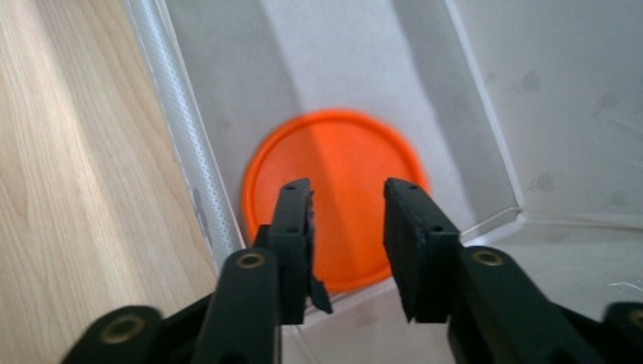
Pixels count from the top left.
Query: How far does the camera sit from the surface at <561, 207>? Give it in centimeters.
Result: 29.0 centimeters
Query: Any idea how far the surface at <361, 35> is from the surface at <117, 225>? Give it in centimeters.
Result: 26.6 centimeters
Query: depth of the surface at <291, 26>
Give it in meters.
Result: 0.297 meters
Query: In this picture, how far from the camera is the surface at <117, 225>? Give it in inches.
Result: 10.0 inches
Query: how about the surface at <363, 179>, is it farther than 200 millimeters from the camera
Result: yes
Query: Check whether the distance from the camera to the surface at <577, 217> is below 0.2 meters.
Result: no
